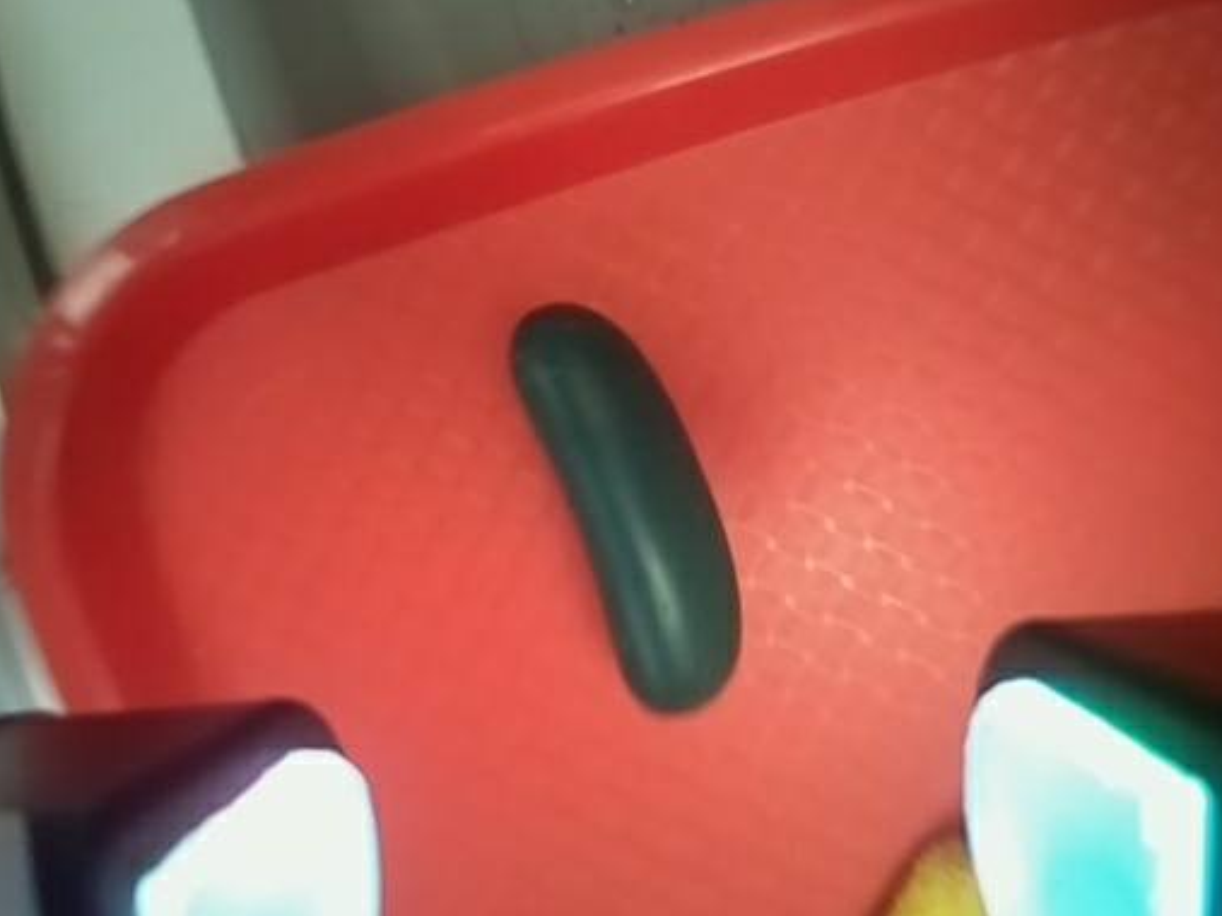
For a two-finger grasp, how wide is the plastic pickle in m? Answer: 0.024 m
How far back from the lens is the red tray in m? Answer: 0.168 m
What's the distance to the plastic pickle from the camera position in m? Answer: 0.143 m
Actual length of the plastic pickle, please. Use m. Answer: 0.079 m
